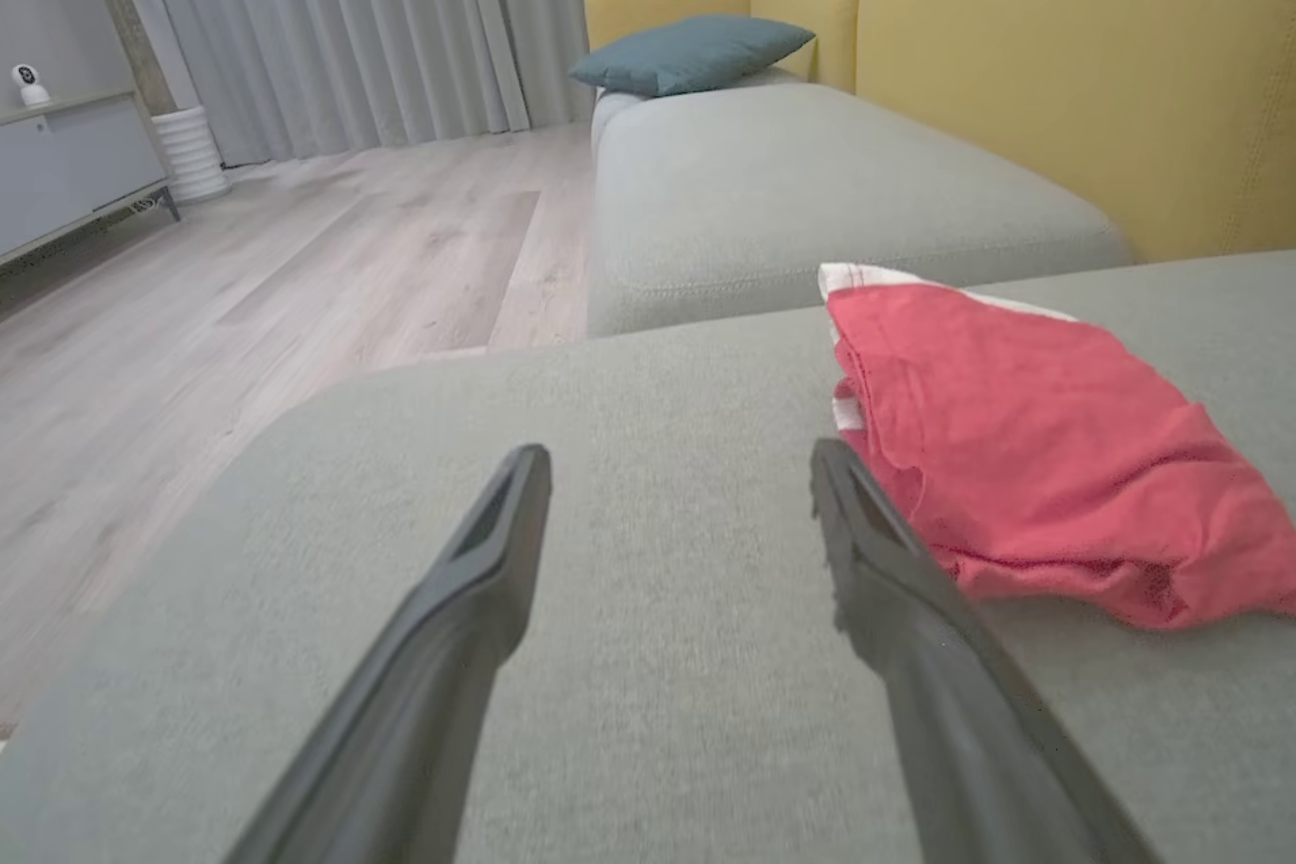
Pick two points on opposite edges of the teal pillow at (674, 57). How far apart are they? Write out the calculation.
Real size: about 64.8 cm
Edges: (571, 75), (814, 34)
Size in the image = sqrt((814 - 571)^2 + (75 - 34)^2) = 246 px
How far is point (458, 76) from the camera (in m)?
3.365
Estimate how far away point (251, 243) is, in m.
2.179
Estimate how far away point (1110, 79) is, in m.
0.711
